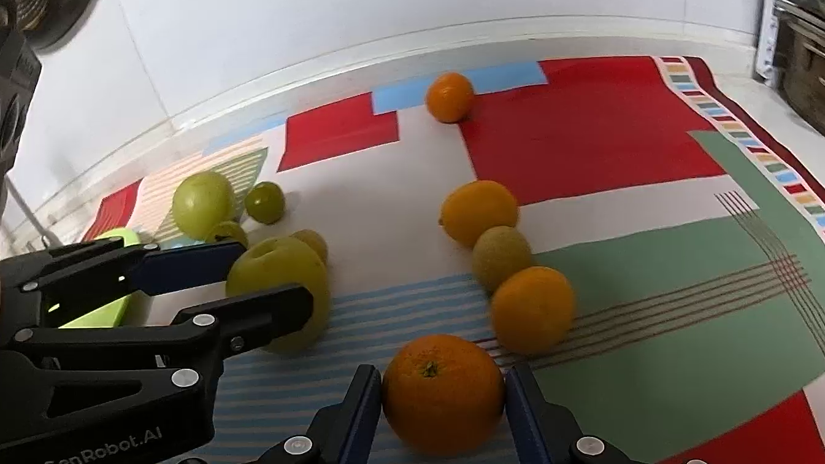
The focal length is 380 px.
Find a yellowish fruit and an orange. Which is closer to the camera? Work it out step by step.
Yellowish fruit: pixel (479, 205), depth ≈ 17.4 cm
Orange: pixel (442, 385), depth ≈ 10.8 cm
Depths: 10.8 < 17.4
Closer: orange
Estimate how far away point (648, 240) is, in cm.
17.9
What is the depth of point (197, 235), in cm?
22.5
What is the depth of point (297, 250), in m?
0.149
